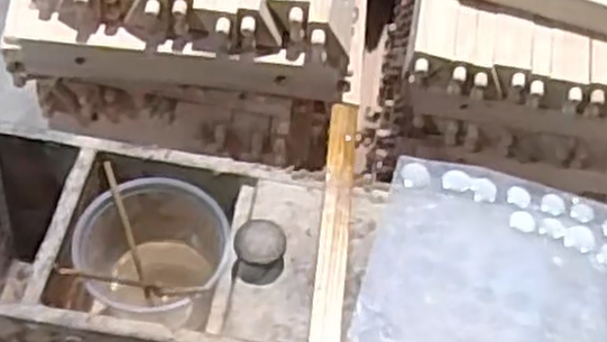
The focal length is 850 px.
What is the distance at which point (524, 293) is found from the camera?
0.61m

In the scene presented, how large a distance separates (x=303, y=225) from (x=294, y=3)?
0.582 ft

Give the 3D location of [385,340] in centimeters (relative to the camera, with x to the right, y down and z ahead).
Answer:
(5.7, 11.7, 58.4)

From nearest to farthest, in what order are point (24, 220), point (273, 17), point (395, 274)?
point (395, 274)
point (273, 17)
point (24, 220)

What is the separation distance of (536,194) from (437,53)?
16.0 cm

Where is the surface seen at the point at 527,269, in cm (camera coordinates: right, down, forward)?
(16.7, 7.3, 62.2)

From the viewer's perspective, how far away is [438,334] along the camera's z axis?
0.59 metres

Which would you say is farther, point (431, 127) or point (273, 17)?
point (431, 127)

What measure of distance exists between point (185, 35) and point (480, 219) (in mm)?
278

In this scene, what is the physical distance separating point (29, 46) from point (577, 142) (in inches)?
19.75

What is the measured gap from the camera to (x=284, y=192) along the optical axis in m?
0.67

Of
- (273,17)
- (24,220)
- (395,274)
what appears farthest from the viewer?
(24,220)

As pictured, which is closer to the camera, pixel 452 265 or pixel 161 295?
pixel 452 265

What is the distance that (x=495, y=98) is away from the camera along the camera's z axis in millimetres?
770

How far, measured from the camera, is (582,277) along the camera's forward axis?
627mm

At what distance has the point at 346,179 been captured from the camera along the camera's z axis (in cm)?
66.4

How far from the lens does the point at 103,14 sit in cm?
68.3

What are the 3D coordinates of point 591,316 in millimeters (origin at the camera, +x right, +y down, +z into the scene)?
(213, 108, 615)

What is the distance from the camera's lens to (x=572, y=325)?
0.61 metres

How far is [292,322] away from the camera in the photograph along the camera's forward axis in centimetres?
59.5

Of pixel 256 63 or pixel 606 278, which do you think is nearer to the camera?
pixel 606 278

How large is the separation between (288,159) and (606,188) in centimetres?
32.7

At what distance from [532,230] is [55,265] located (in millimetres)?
358
